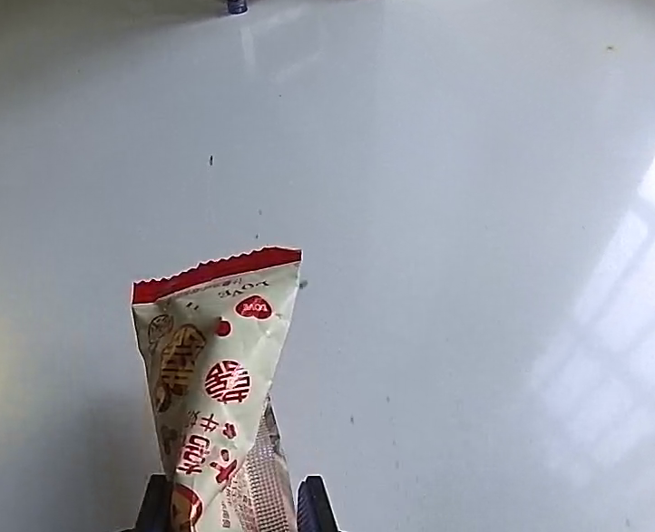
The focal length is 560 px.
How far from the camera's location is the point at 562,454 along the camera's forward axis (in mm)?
160

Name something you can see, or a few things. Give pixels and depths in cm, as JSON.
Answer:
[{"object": "glossy white counter", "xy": [413, 158], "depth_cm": 23.8}, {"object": "crinkled red-and-cream snack wrapper", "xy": [231, 477], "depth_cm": 9.8}]

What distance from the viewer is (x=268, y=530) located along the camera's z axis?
0.095 meters

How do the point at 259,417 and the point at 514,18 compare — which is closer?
the point at 259,417

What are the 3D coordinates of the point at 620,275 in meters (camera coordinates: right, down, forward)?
(0.118, -0.001, 0.204)

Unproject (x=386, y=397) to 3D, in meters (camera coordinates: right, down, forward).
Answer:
(0.019, 0.040, 0.171)

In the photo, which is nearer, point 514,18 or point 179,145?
point 179,145

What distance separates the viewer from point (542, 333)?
18.6 centimetres

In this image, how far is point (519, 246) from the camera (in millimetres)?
210

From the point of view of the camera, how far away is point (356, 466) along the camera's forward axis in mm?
157

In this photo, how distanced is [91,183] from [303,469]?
158mm

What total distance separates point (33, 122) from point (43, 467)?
0.195 metres

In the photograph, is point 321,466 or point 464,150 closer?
point 321,466

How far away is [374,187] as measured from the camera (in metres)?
0.227

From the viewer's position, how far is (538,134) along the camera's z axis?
253 mm

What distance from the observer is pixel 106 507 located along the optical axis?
0.146 meters

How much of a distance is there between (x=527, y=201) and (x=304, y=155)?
0.096 metres

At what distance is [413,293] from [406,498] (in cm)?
7.2
